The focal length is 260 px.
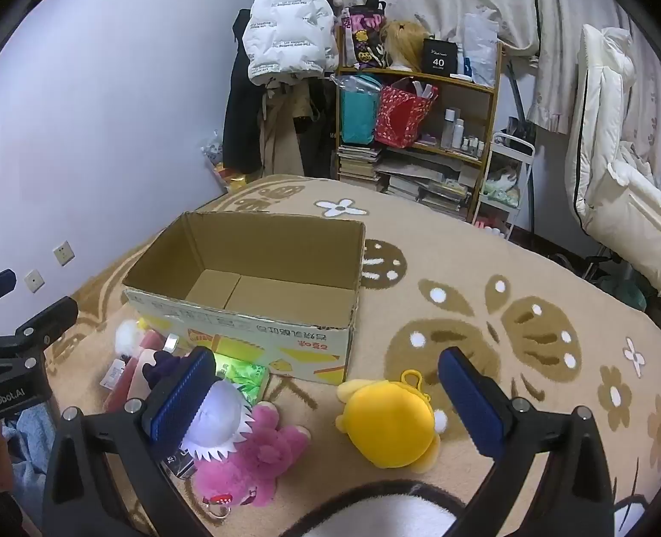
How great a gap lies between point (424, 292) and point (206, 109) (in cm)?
130.8

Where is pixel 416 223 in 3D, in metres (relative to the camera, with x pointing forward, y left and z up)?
(0.503, -0.171, 0.089)

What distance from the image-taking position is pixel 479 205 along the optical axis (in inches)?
39.10

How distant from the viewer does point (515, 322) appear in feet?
1.021

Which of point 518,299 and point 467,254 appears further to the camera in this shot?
point 467,254

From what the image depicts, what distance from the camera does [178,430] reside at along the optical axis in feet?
0.210

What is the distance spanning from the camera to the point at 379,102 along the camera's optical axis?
0.922 metres

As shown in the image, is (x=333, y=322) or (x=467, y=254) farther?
(x=467, y=254)

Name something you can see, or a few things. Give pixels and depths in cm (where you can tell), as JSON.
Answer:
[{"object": "magenta plush", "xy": [259, 459], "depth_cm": 16.6}, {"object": "green shiny packet", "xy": [238, 374], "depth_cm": 24.0}, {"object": "purple-and-white doll", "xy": [214, 412], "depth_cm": 17.5}, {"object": "black-and-white plush", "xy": [379, 515]}, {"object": "empty cardboard box", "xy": [250, 326], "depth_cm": 20.4}, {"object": "yellow plush", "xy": [392, 425], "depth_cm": 19.6}]

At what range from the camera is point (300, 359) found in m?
0.231

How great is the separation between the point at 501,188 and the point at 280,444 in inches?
45.49

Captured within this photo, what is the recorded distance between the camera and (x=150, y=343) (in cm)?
24.8

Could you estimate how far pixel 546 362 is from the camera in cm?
25.5

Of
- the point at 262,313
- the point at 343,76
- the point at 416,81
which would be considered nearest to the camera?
the point at 262,313

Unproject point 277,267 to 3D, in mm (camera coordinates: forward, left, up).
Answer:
(354, 71, 1)

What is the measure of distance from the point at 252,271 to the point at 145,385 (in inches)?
8.58

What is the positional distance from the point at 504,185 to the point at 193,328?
1.173 metres

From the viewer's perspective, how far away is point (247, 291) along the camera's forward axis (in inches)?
14.02
